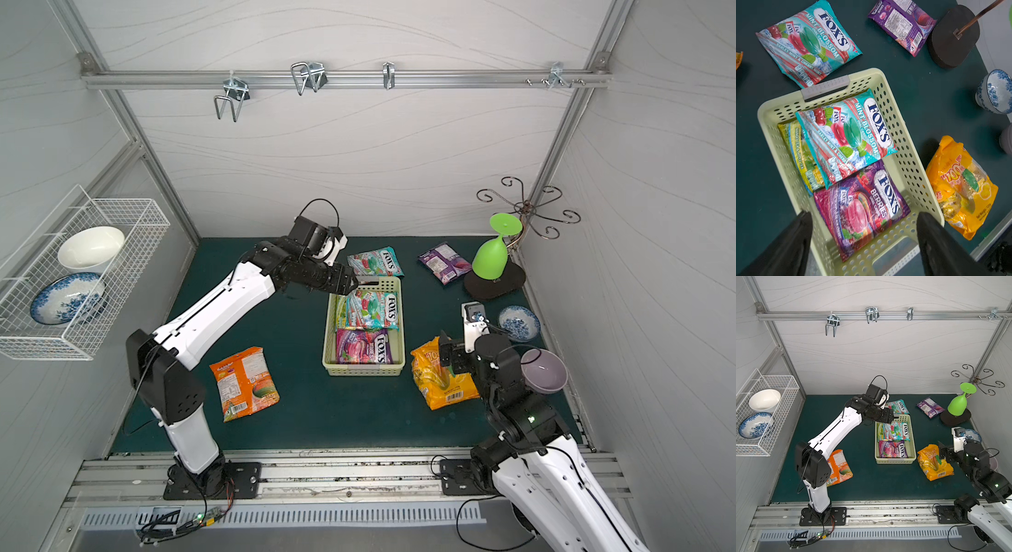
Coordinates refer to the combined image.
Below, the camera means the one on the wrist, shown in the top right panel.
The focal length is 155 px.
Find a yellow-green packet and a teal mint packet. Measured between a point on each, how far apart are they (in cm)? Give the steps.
Yellow-green packet: pixel (799, 153), depth ≈ 26.7 cm
Teal mint packet: pixel (849, 136), depth ≈ 27.5 cm
Offset across the image ≈ 8.9 cm
Depth offset = 27.5 - 26.7 = 0.8 cm
Straight-line distance = sqrt(offset across the image^2 + depth offset^2) = sqrt(8.9^2 + 0.8^2) = 8.9 cm
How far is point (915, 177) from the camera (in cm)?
29.1
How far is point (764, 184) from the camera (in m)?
0.266
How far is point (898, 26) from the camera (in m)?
0.367
